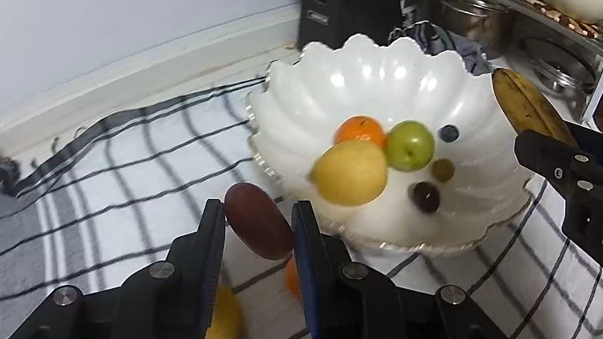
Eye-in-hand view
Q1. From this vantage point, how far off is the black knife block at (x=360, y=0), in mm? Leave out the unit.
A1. 408

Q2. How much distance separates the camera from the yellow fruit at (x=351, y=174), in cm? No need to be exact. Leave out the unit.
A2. 25

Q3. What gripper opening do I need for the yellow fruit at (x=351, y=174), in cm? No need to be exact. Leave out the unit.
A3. 6

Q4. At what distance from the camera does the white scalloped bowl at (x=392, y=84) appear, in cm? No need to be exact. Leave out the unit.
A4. 38

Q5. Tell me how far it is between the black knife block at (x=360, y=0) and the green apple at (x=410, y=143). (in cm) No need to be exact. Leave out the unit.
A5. 23

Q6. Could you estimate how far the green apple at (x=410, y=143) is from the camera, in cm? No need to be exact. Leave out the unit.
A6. 27

